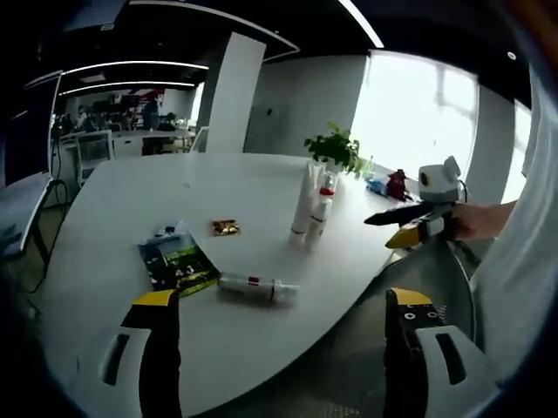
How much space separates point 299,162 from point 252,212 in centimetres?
104.3

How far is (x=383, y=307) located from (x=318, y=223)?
0.698ft

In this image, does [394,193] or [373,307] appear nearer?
[373,307]

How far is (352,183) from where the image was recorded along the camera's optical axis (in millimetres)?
1200

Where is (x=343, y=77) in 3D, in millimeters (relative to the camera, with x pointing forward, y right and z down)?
(2267, 964, -2076)

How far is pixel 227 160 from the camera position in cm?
104.0

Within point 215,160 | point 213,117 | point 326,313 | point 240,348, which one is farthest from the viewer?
point 213,117

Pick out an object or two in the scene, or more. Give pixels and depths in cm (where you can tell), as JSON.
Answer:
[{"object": "small white bottle", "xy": [315, 222], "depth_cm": 36.7}, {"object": "white table", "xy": [131, 200], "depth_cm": 40.7}, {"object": "potted plant", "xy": [336, 150], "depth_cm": 107.0}, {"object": "red band", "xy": [324, 193]}, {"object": "dark green sachet", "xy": [176, 264], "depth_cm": 27.0}, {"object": "white tube", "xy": [303, 198], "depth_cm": 36.6}]

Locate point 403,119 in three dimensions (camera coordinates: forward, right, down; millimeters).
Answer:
(1888, 1620, -1206)

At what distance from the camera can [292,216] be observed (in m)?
0.54

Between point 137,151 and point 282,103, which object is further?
point 282,103

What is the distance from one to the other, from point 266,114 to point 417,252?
3757 millimetres

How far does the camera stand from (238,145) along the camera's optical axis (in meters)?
3.10

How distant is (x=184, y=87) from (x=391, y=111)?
20.133 ft

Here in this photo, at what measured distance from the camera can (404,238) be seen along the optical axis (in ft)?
0.69

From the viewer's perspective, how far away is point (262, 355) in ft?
0.57

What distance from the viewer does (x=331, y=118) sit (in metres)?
2.59

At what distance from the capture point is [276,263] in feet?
1.13
